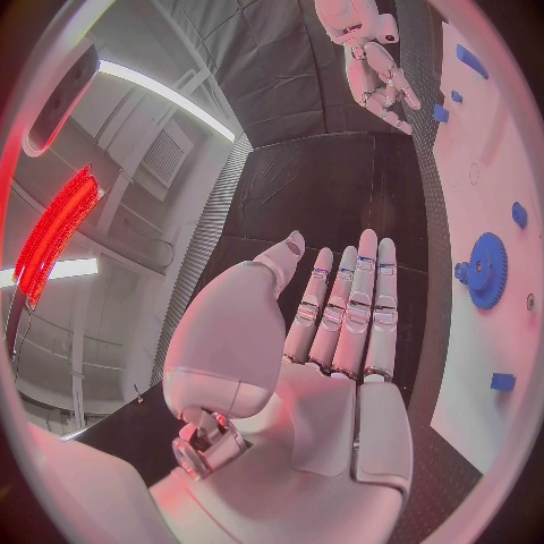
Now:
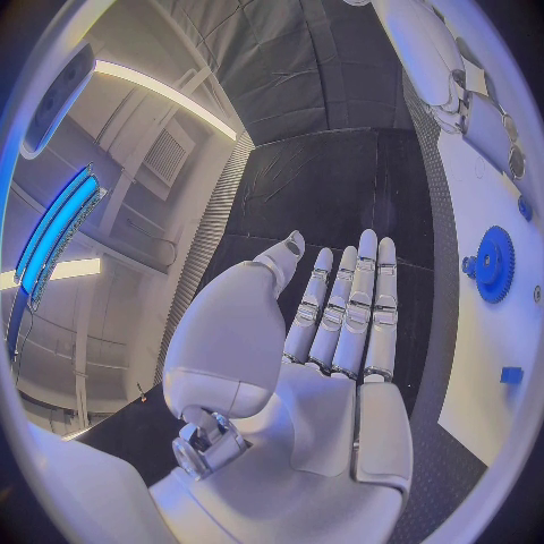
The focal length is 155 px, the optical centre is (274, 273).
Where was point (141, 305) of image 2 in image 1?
[137, 306]
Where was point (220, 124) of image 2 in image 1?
[218, 125]
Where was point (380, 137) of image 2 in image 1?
[377, 141]
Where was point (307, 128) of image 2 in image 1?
[305, 131]
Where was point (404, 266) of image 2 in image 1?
[399, 269]
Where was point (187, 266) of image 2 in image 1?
[184, 268]
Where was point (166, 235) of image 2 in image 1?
[163, 235]
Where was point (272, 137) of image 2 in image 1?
[270, 140]
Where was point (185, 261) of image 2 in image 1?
[182, 262]
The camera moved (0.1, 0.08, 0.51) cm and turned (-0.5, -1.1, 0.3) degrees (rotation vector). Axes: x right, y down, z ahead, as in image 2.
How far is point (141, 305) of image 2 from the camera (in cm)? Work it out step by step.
In image 1: (137, 306)
Lens distortion: too large to triangulate
Depth ~ 146.8 cm
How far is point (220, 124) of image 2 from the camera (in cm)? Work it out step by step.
In image 1: (218, 125)
Lens distortion: too large to triangulate
Depth ~ 126.5 cm
